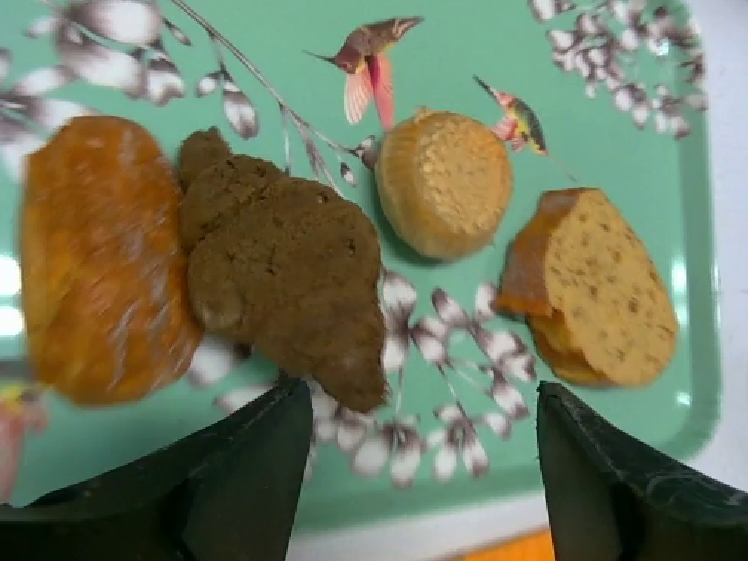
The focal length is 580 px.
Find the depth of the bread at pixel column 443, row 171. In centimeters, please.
25.2 cm from the camera.

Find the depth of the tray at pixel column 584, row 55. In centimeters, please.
35.4 cm from the camera.

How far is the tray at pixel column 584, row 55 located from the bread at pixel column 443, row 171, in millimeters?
Approximately 167 mm.

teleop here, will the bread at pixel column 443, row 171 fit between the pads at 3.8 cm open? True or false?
False

